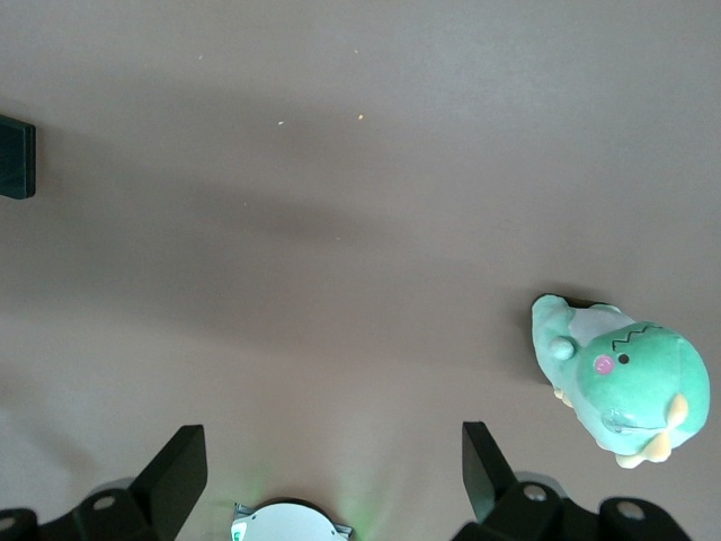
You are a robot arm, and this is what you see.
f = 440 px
**How far away does the surface at 229,486 sit from the point where this was shot? Answer in centimeters. Answer in a sentence.**
Seen from the camera, the surface at 229,486 lies at a depth of 66.4 centimetres.

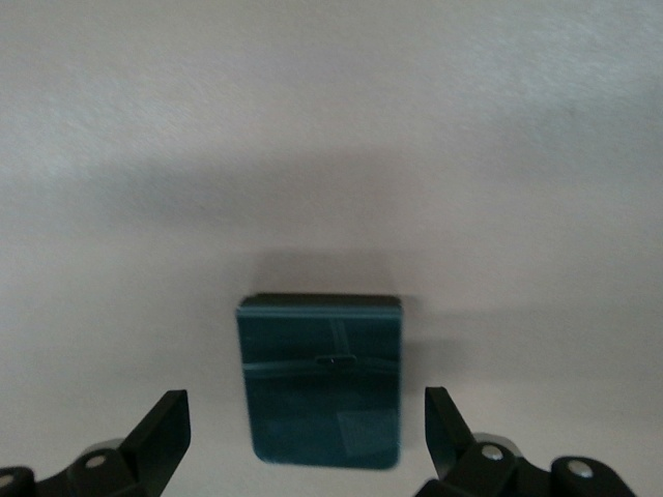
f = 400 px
**How far away does the surface at 138,117 sit from the point where this was shot? Answer in centimeters. Answer in a sentence.**
Seen from the camera, the surface at 138,117 lies at a depth of 16.9 centimetres.

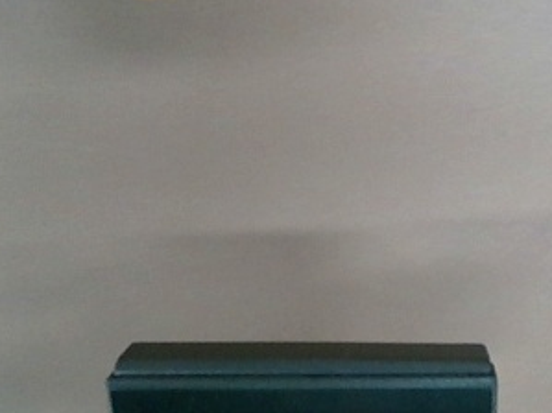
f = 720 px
**How far away does the surface at 143,139 sit from the point where this was shot? Answer in centimeters. Answer in a sentence.**
Seen from the camera, the surface at 143,139 lies at a depth of 21.6 centimetres.

